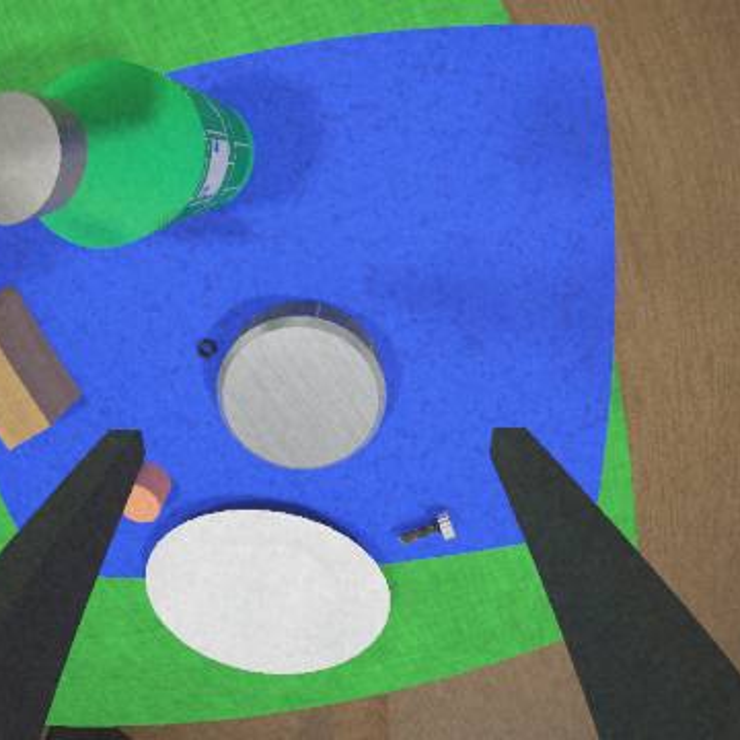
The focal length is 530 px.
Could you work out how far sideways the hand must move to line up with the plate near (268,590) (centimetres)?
Left by 3.5 cm
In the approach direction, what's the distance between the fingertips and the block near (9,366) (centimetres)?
14.1 cm
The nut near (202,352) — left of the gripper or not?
Yes
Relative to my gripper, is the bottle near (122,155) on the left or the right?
Left
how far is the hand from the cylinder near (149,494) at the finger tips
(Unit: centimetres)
22.3 cm
